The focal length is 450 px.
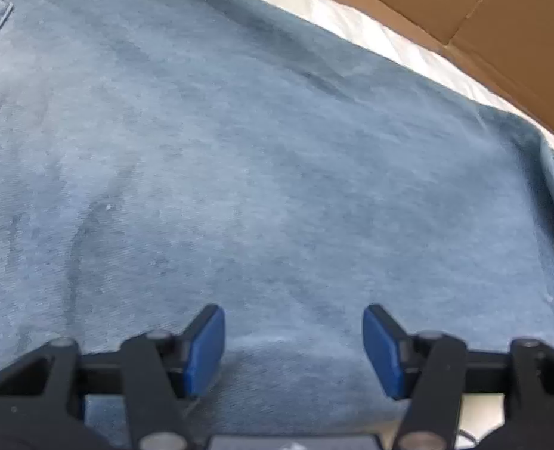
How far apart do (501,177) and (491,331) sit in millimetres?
156

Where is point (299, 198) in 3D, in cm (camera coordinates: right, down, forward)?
(1.2, -1.5, 24.5)

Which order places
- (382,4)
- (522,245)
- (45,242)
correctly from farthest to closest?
(382,4) → (522,245) → (45,242)

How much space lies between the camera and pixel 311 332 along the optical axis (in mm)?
204

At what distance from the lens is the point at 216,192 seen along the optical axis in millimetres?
223

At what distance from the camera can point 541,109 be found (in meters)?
0.526

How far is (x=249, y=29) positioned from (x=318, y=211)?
0.147 metres

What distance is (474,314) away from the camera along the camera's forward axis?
0.843ft

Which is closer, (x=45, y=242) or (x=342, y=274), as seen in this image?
(x=45, y=242)

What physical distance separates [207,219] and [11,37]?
0.159 metres

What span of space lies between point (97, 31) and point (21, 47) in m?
0.052

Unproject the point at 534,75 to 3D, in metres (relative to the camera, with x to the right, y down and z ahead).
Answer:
(0.351, -0.201, 0.501)

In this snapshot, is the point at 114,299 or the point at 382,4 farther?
the point at 382,4

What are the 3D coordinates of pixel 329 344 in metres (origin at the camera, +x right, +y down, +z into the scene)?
(0.025, 0.057, 0.204)

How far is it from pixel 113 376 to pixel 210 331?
3.5 centimetres

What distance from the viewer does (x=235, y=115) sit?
0.260m

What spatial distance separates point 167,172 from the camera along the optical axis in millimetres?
215

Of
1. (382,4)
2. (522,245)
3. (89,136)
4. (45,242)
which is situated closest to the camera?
(45,242)

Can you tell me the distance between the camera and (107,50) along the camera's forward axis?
0.236 metres

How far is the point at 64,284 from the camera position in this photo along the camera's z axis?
0.162 meters

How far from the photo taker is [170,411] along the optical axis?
70 mm

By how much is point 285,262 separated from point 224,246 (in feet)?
0.106

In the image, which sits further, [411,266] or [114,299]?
[411,266]
